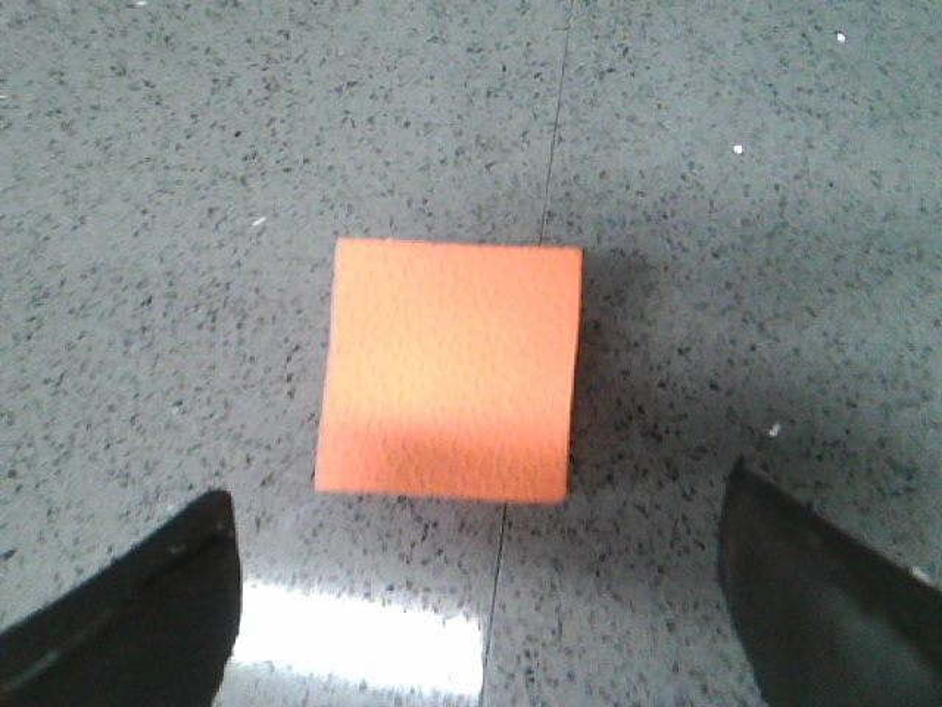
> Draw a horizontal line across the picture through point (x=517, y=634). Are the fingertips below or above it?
Above.
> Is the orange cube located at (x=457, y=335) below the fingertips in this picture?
No.
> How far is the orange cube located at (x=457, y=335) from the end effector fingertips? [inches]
Approximately 2.5 in.
